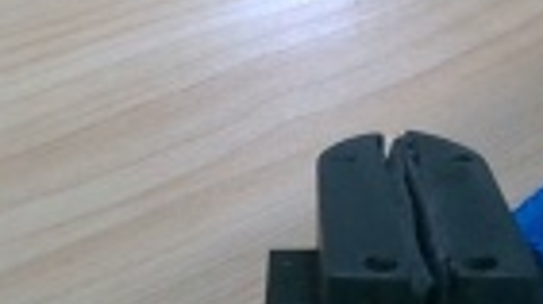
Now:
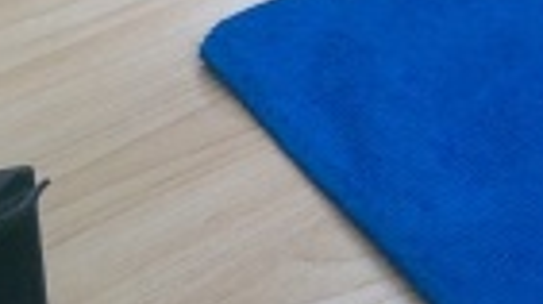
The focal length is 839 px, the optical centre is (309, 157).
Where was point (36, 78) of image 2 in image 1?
[36, 285]
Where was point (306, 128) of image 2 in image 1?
out of view
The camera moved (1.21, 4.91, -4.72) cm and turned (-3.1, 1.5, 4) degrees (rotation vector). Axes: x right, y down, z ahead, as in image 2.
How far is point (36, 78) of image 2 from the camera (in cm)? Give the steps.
Same point in image 1: (36, 285)
Lens distortion: small
Corrected for the turn = (36, 285) rotated by (3.1, -1.5, -4) degrees = (22, 259)
Parallax in y = 259 − 78 = 181 px
Pixels from centre = 259 − 157 = 102 px
Depth = (focal length × move down − pixels from centre × move ahead) ÷ parallax = (839 × 4.91 − 102 × (-4.72)) ÷ 181 = (4119.49 − (-481.44)) ÷ 181 = 4600.93 ÷ 181 = 25.4 cm
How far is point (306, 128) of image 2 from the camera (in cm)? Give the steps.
Same point in image 1: out of view, so can't triangulate
Depth by eye ≈ 24.9 cm
